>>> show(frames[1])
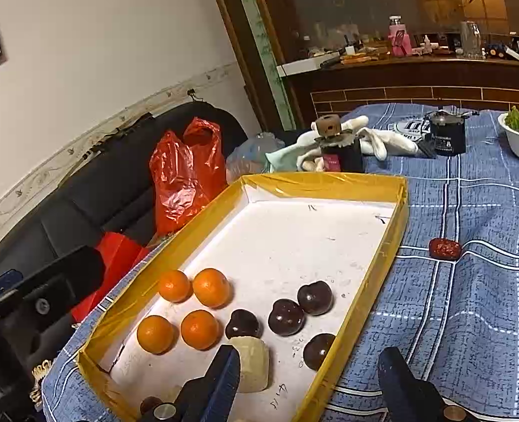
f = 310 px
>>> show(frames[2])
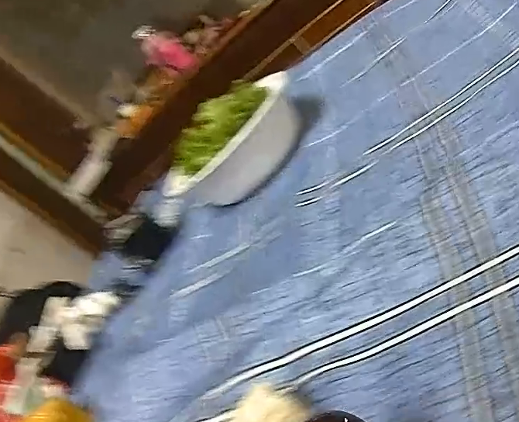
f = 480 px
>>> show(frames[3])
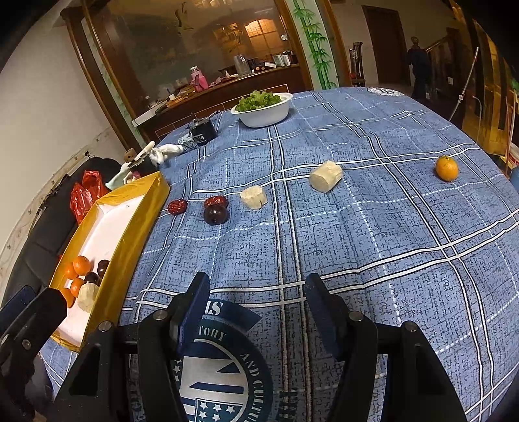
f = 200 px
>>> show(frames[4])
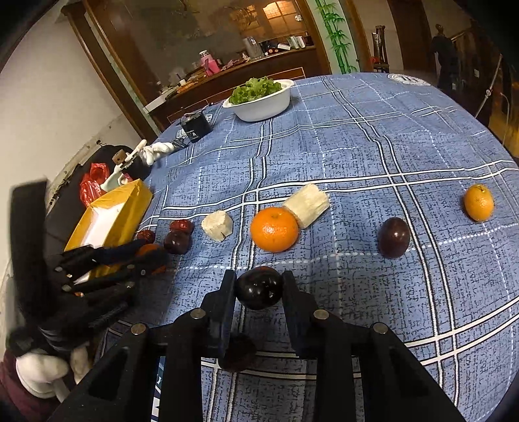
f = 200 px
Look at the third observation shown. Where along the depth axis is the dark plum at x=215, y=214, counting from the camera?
roughly 9.0 inches
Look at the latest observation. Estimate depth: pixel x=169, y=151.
roughly 15.8 inches
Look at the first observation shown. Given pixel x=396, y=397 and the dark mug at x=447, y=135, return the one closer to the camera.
pixel x=396, y=397
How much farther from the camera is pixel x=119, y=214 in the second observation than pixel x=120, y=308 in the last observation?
59.6 inches
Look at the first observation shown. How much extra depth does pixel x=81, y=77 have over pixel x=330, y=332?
roughly 37.4 inches
